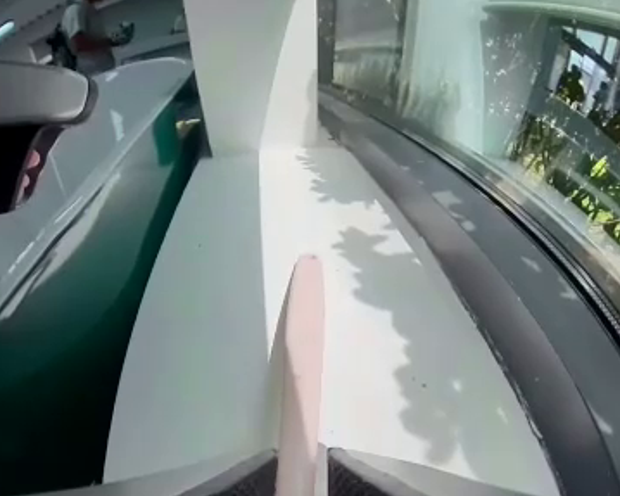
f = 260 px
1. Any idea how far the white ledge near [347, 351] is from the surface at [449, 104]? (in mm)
approx 606 mm
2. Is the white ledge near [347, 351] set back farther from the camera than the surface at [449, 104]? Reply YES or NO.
NO.
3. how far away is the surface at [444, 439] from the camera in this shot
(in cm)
Approximately 11.8 cm.
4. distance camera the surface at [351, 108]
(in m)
It's about 0.642 m away.
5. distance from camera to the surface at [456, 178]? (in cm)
It's 29.4 cm away.
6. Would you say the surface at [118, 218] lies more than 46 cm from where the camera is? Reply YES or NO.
NO.
